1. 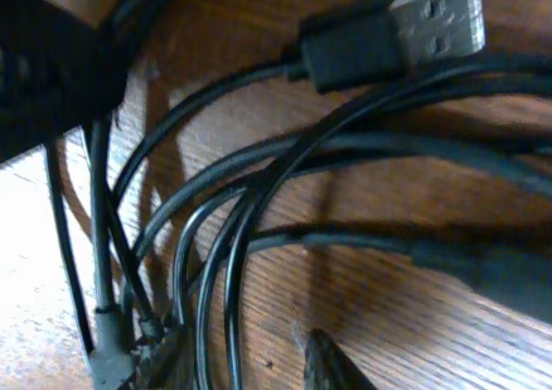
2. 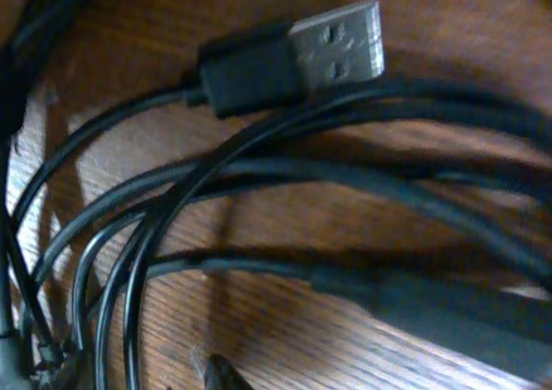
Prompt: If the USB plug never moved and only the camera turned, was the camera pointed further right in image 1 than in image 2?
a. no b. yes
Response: a

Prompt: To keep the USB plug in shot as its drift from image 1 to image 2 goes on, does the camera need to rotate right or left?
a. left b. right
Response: a

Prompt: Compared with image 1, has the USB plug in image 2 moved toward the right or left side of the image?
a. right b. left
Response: b

